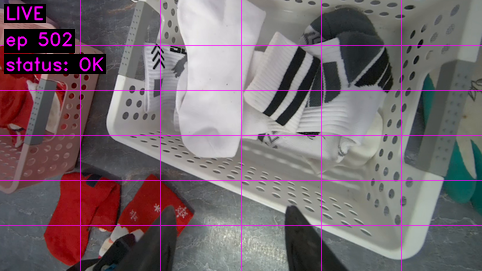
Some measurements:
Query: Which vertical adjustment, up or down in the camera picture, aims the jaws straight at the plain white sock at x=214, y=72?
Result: up
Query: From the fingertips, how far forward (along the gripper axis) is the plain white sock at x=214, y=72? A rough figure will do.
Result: 5 inches
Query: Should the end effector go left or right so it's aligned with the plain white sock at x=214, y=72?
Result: left
